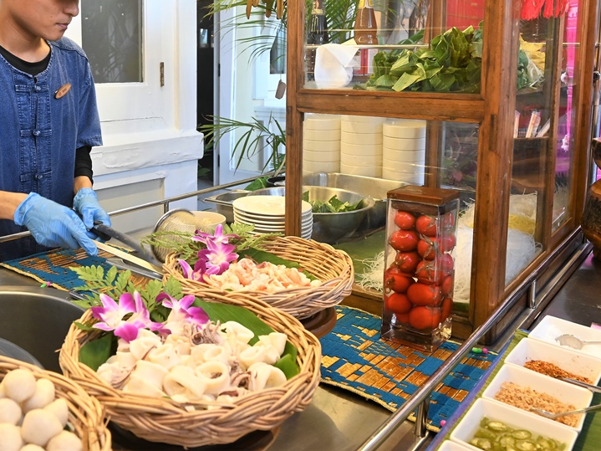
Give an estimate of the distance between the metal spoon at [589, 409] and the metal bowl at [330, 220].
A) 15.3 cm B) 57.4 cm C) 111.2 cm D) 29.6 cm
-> B)
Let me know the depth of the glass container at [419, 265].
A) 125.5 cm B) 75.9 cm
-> A)
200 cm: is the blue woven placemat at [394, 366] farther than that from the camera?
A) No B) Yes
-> A)
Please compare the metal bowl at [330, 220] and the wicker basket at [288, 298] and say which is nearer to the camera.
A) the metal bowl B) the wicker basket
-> B)
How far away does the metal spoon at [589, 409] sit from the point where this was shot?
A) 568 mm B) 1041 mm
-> B)
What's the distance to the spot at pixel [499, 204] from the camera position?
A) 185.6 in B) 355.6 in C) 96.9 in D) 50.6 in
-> D)
